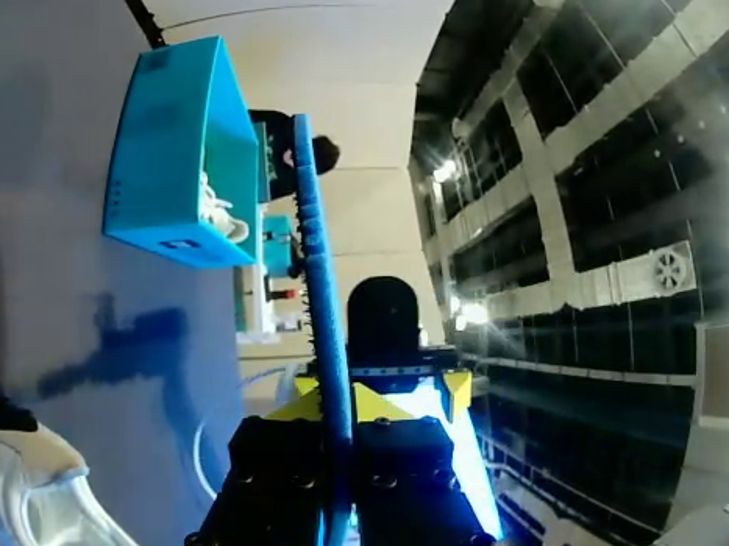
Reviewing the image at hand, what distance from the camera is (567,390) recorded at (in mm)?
3575

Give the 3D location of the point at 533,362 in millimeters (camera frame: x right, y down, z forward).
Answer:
(2465, 1320, 4254)

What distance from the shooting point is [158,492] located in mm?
343

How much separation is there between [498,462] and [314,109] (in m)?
5.820

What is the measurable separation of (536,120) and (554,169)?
758 millimetres

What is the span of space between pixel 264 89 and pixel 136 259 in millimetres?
2325

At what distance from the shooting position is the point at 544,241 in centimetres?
392.8

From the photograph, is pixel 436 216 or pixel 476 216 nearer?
pixel 476 216

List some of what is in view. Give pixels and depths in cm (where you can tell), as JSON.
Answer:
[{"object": "insole", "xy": [320, 300], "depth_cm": 8.7}, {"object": "shoe", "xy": [44, 517]}]

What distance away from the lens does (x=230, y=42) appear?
5.319ft

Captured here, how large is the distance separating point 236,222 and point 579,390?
173.23 inches

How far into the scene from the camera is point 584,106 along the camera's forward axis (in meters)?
2.918

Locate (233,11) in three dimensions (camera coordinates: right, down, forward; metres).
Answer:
(-0.738, -1.513, 1.353)

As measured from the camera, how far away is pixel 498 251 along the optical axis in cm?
491.3

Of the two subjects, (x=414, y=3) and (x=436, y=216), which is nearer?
(x=414, y=3)

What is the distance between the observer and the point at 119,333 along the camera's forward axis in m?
0.341

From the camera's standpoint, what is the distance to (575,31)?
2.649 meters
